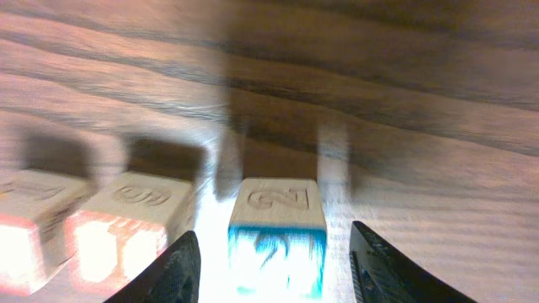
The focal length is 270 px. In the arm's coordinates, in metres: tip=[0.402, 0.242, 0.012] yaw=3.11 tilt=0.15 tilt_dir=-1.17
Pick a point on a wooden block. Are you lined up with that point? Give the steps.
Wooden block: pixel (124, 226)
Spot straight below the gripper: (266, 250)
Error right in the picture: about -0.042 m
Error up in the picture: about 0.014 m
Picture right, in the arm's axes = (cos(yaw), sin(yaw)) = (cos(3.11), sin(3.11)) = (-1.000, 0.032)
Picture up, in the arm's axes = (-sin(yaw), cos(yaw)) = (-0.032, -1.000)
Move = error right * picture right + error up * picture up = -0.042 * (-1.000, 0.032) + 0.014 * (-0.032, -1.000) = (0.042, -0.015) m
Target = tip + move = (0.402, 0.242) + (0.042, -0.015) = (0.444, 0.227) m
Distance to move = sqrt(0.042^2 + (-0.015)^2) = 0.045 m
Lined up (within 0.02 m)? 0.045 >= 0.02, so no
